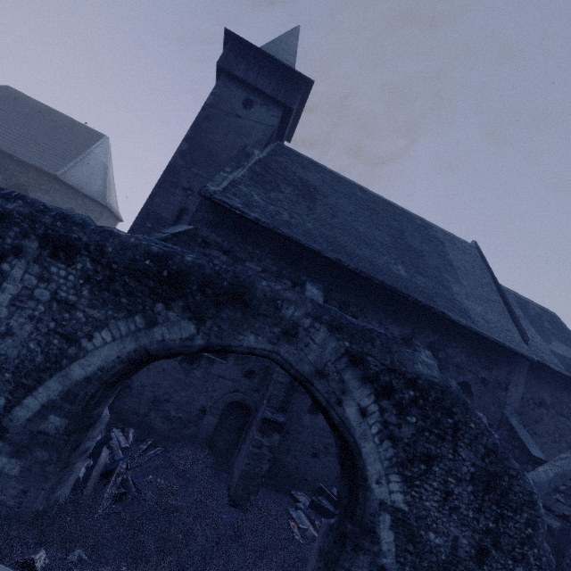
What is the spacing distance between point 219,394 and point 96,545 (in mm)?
4391

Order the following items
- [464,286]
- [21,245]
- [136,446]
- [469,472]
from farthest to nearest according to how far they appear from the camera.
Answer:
[464,286] → [136,446] → [469,472] → [21,245]

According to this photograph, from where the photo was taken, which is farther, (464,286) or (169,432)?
(464,286)

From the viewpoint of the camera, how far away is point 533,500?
4879 millimetres

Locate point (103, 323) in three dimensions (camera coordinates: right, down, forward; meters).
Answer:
(-2.86, 0.60, 4.49)

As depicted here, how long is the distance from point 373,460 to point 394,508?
794mm

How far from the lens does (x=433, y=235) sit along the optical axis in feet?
48.6

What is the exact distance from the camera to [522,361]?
10906 millimetres

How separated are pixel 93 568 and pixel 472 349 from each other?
11667mm

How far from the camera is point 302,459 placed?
8.73m

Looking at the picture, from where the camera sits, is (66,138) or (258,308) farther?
(66,138)

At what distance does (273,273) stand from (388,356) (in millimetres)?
5140

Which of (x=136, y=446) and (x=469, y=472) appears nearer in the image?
(x=469, y=472)

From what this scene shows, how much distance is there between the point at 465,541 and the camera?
15.3 feet

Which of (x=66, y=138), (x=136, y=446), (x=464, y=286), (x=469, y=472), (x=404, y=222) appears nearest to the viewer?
(x=469, y=472)

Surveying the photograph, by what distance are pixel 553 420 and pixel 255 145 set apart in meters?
16.5

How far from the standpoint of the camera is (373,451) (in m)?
4.69

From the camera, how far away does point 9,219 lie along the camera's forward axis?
4508 millimetres

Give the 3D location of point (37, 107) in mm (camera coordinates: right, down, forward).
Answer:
(-16223, -11621, 18641)

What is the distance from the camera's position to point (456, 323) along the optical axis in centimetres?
1010

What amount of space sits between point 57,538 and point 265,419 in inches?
166

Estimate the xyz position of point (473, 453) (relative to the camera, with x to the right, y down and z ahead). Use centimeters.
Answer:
(321, 288, 488)

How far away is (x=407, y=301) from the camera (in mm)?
10219
